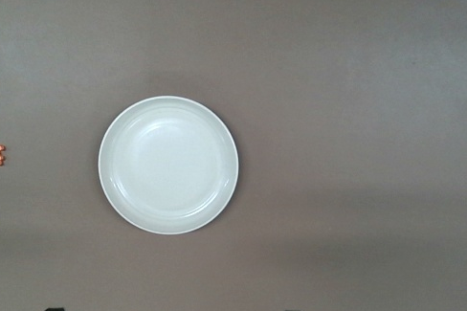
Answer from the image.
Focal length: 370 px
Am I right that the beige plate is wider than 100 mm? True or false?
True.
